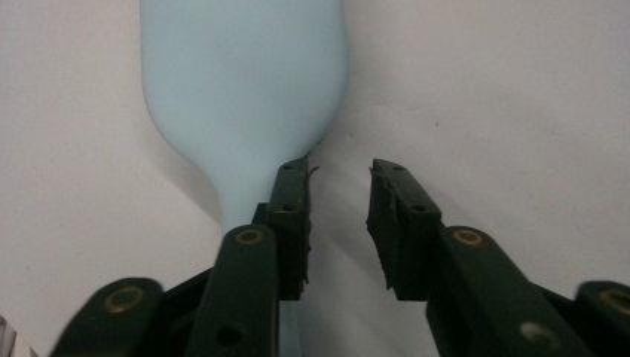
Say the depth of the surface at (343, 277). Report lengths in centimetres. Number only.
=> 12.5
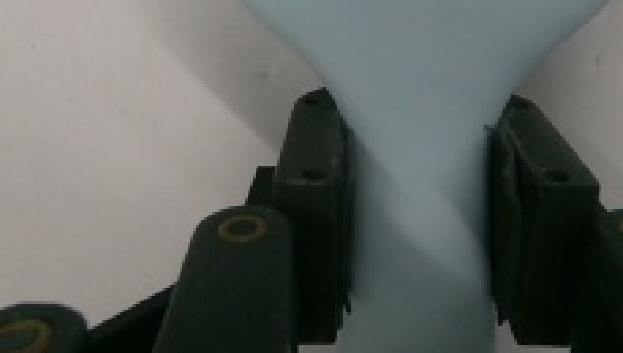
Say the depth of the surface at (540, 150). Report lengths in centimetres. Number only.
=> 7.8
